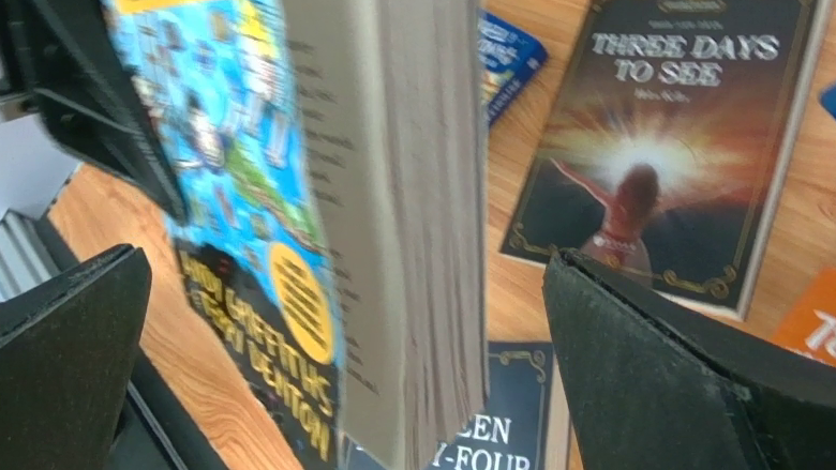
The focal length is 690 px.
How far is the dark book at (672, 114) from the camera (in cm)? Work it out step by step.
Actual size ≈ 14.4 cm
Endpoints: (563, 83), (791, 148)
Apparent size = √((791 − 563)² + (148 − 83)²) = 237 px
Distance from the camera = focal length × actual size ÷ apparent size = 690 × 14.4 ÷ 237 = 41.9 cm
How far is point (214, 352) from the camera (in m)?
0.578
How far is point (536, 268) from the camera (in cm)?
44.3
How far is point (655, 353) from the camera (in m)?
0.094
